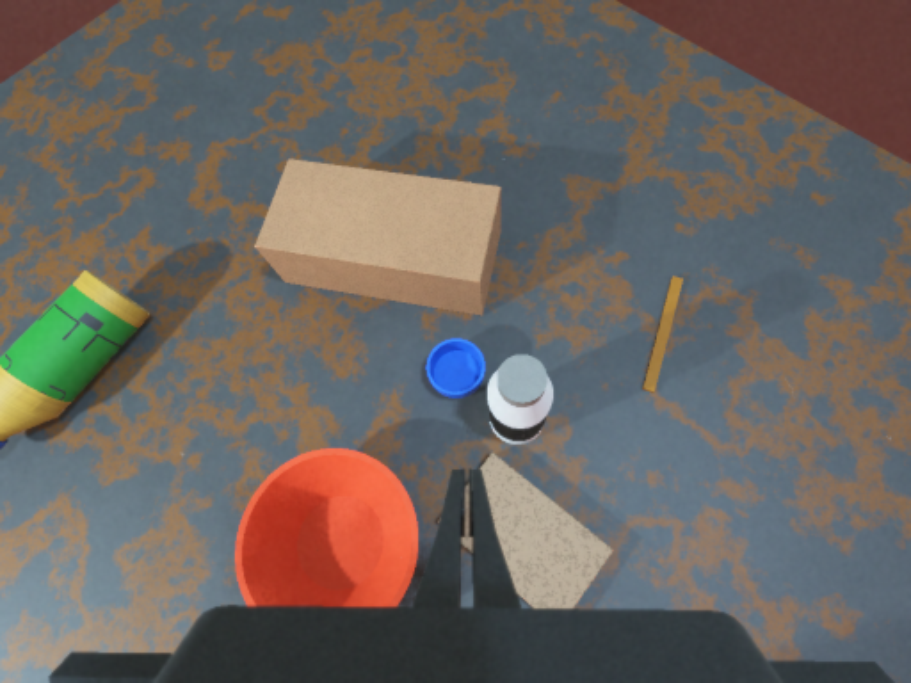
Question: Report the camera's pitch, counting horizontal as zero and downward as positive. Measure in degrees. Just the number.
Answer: 69

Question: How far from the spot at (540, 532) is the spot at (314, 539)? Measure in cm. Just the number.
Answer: 16.9

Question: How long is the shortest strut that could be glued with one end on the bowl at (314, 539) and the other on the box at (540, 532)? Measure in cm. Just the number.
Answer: 2.4

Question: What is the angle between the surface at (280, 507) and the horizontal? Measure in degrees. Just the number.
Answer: 52

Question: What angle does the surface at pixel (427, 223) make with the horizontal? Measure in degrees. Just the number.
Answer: 0

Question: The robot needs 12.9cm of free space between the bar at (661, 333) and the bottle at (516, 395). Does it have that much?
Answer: No

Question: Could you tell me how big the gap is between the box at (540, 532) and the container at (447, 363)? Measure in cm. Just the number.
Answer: 4.8

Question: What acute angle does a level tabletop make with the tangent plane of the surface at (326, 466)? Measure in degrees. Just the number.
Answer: 54

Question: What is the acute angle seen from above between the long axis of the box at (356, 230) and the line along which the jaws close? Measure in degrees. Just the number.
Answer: 12

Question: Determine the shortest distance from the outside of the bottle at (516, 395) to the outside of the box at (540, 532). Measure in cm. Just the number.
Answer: 1.4

